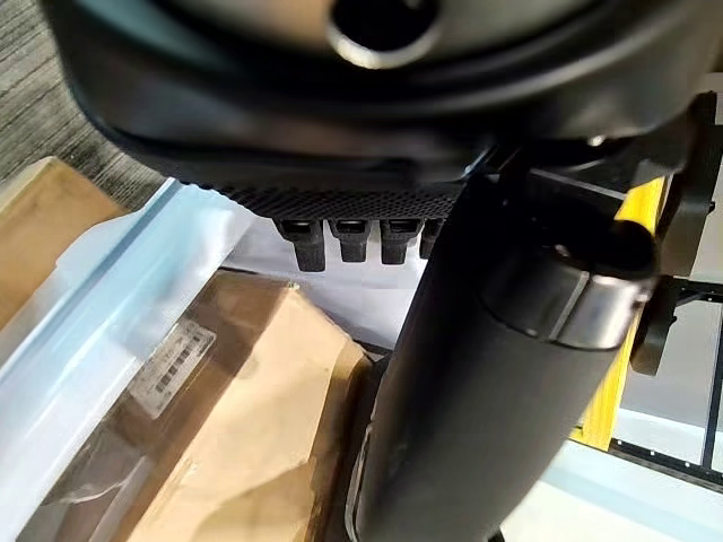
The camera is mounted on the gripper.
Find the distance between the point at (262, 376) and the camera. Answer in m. 0.269
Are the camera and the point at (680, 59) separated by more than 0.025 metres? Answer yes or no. Yes
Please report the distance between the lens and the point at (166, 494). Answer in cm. 22.5
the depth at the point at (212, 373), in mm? 256
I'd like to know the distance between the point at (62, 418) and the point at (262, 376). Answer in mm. 156
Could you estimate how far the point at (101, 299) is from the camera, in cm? 12.9
